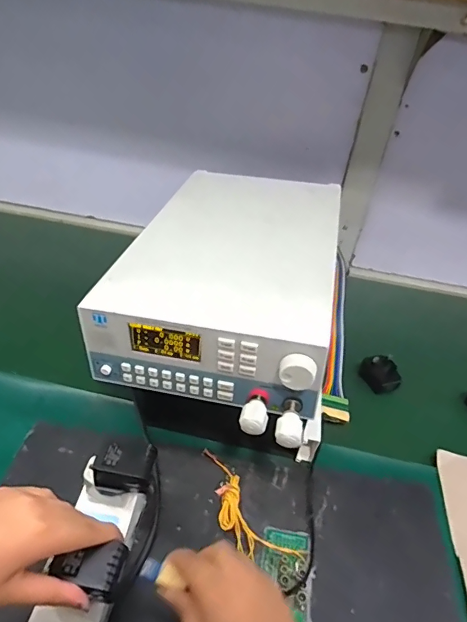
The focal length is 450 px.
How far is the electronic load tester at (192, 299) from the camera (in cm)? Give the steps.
Edge pixels: (299, 182), (299, 462)
Actual size ≈ 31.5 cm
Size in pixels = 462 - 182 = 280 px
Depth = focal length · actual size / size in pixels = 450 · 31.5 / 280 = 50.6 cm
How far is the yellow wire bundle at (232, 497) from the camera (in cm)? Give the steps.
Edge pixels: (204, 449), (303, 559)
Actual size ≈ 14.6 cm
Size in pixels = √((303 - 204)² + (559 - 449)²) = 148 px
Depth = focal length · actual size / size in pixels = 450 · 14.6 / 148 = 44.4 cm
